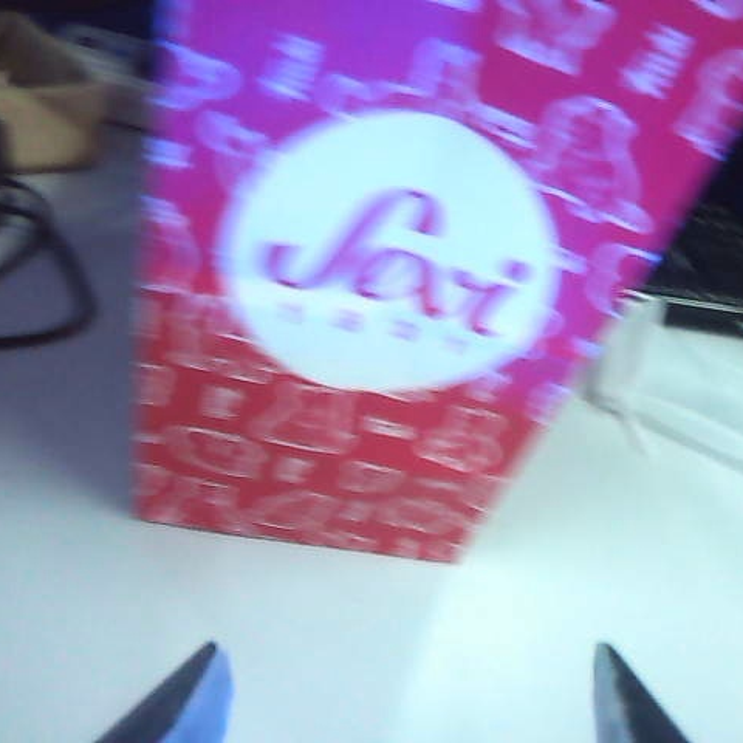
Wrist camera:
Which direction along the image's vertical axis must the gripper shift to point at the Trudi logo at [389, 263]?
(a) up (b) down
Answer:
(a)
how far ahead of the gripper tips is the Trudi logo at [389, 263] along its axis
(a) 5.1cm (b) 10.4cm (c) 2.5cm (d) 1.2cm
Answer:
(b)
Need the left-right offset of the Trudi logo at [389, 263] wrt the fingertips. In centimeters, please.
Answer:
left by 1.4cm
